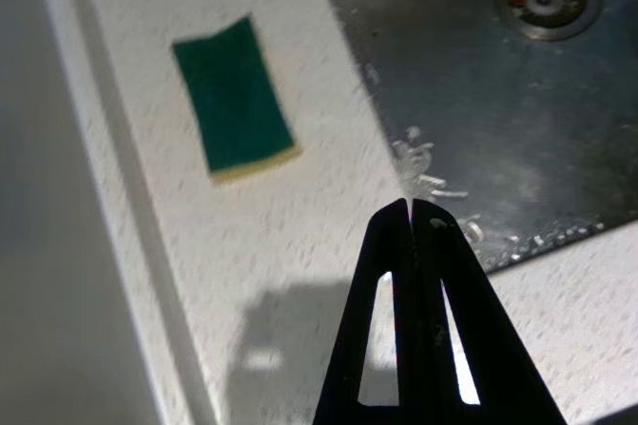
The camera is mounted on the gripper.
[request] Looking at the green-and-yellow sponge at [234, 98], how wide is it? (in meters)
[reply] 0.057 meters.
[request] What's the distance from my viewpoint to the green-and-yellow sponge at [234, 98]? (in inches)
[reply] 16.2 inches.
